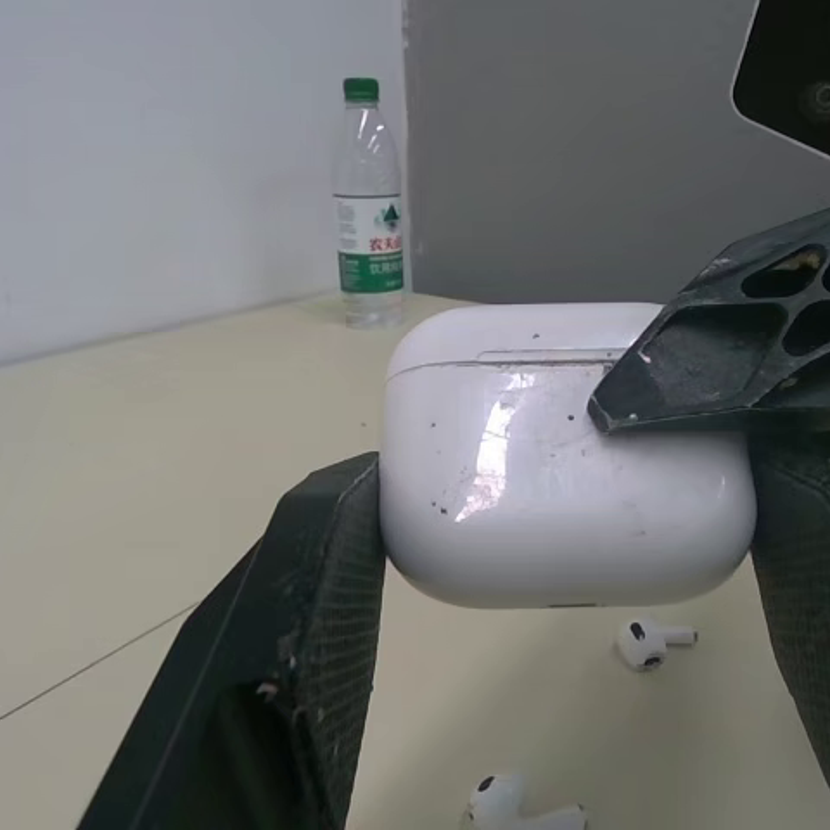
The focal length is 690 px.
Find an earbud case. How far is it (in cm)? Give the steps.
Position in the image: (529, 467)
Edges: (378, 458), (746, 452)
Size in the image = √((746 - 378)² + (458 - 452)²) = 368 px
Physical size ≈ 4.9 cm
Distance from the camera = focal length · physical size / size in the image = 690 · 4.9 / 368 = 9.2 cm
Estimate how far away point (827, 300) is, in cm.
8.3
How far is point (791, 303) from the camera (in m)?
0.085
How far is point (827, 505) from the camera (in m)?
0.072
